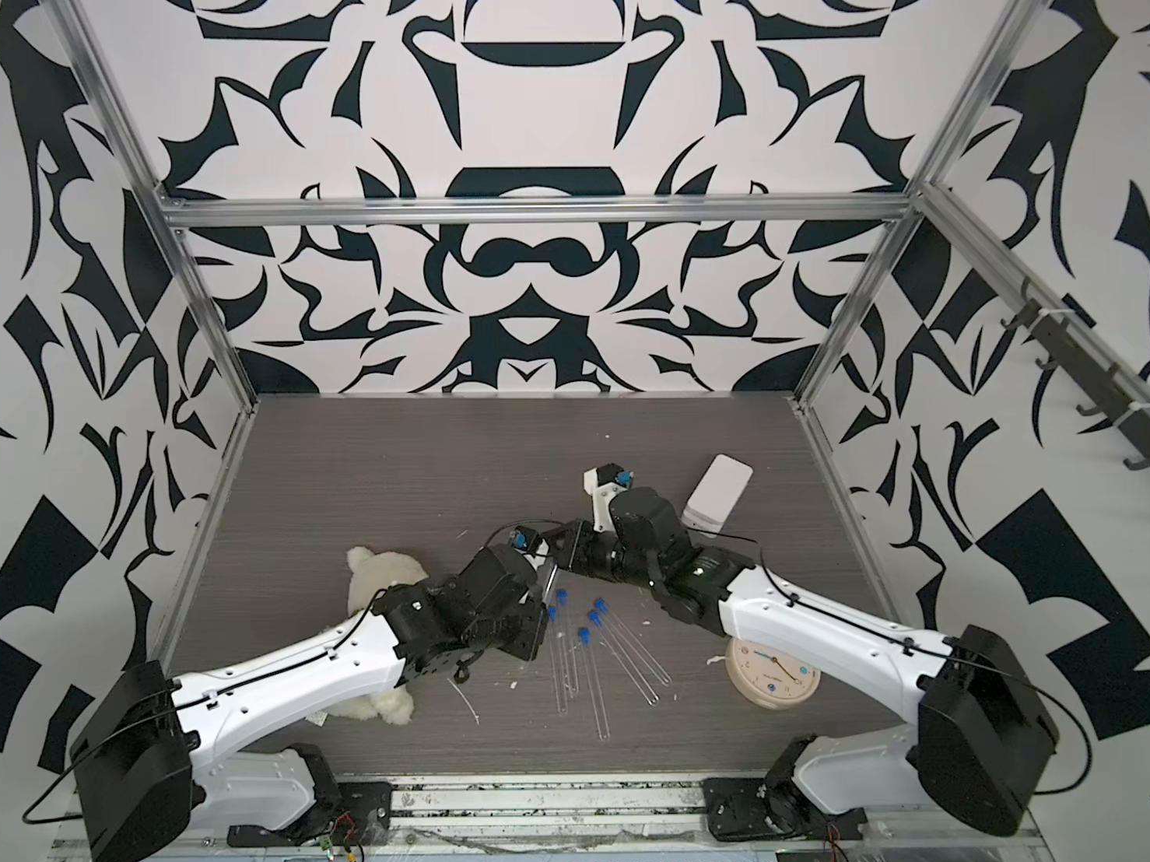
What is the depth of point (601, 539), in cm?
72.4
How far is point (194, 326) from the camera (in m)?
1.085
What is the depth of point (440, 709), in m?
0.837
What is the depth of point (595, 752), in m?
0.810
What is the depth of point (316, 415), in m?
1.252
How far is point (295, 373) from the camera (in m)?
1.214
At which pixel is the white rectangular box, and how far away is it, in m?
(723, 482), 1.036 m
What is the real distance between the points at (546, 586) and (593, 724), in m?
0.216
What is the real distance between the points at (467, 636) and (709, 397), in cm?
88.6
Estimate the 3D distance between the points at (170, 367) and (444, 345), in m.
0.486
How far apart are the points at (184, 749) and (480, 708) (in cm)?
49.8
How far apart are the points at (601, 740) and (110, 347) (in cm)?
89.1
